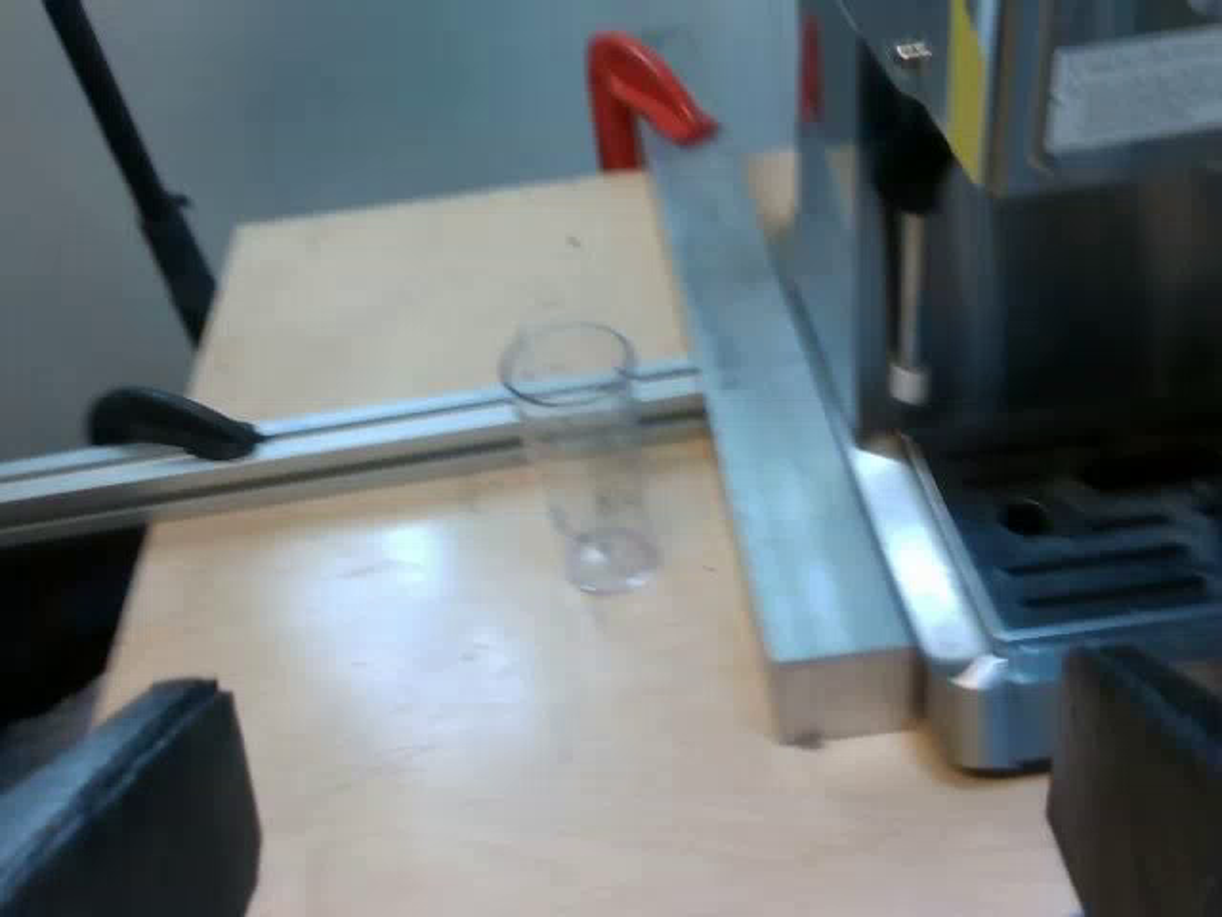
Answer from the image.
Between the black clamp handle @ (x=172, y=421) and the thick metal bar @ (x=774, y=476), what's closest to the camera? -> thick metal bar
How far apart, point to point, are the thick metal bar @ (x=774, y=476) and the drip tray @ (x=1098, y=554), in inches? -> 5.0
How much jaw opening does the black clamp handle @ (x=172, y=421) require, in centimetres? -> 2.5
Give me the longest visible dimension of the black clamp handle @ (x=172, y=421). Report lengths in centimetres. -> 8.8
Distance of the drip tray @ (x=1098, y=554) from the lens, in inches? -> 16.7
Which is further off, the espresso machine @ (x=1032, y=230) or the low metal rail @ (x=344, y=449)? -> low metal rail
